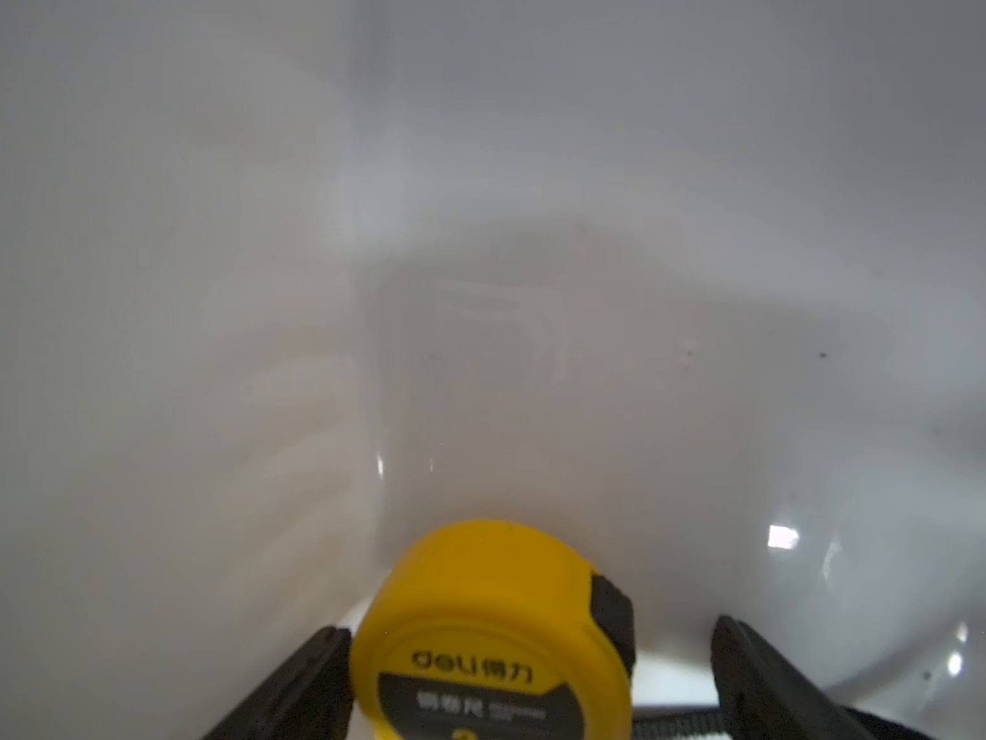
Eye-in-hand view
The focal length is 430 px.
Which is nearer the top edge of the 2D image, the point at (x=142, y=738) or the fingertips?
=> the fingertips
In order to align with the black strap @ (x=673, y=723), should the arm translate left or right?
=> right
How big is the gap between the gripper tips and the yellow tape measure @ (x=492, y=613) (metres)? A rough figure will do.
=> 0.03 m
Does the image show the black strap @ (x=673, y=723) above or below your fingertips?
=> below
